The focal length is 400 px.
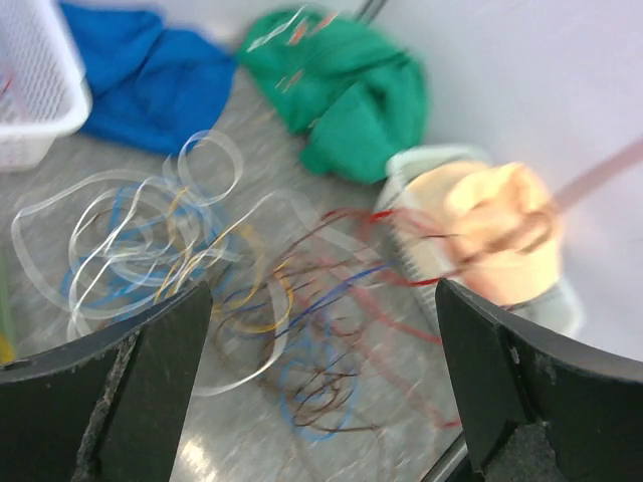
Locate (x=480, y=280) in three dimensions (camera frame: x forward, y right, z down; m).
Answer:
(0.572, 0.224, 0.056)

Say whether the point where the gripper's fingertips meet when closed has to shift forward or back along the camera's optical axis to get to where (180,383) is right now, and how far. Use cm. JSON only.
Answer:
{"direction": "back", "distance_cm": 3.1}

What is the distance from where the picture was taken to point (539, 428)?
3.07 inches

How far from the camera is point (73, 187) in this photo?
41.5 centimetres

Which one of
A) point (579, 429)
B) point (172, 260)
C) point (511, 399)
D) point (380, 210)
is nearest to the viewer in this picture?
point (579, 429)

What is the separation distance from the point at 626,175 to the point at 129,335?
2.252 ft

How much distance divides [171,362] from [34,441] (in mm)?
51

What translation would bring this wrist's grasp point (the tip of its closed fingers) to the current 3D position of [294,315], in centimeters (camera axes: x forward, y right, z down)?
(33.2, -3.8, 7.1)

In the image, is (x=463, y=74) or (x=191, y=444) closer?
(x=191, y=444)

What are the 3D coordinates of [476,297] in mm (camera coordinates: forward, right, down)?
(123, 47, 17)

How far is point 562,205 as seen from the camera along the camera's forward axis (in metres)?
0.637

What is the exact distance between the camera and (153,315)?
0.354 ft

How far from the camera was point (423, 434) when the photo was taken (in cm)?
50.0

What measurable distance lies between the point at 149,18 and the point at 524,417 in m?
0.651

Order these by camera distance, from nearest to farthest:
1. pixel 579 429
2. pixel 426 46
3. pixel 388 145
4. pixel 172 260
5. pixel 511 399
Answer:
pixel 579 429 < pixel 511 399 < pixel 172 260 < pixel 388 145 < pixel 426 46

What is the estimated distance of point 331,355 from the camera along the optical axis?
18.97 inches

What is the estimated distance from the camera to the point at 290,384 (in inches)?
17.27

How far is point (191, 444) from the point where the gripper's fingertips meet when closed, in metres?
0.300

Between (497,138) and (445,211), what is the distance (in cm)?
23.4

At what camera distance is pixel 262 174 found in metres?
0.560

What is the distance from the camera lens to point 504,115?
66.4 centimetres

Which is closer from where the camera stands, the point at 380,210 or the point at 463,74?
the point at 380,210

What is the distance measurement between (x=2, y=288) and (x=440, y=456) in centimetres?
51.1

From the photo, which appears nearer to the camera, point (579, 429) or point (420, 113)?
point (579, 429)

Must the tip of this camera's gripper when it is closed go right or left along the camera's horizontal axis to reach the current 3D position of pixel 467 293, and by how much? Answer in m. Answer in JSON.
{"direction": "right", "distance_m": 0.047}

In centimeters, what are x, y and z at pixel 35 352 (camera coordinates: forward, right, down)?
(33.4, -25.1, 9.5)

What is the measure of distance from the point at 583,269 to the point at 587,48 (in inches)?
13.23
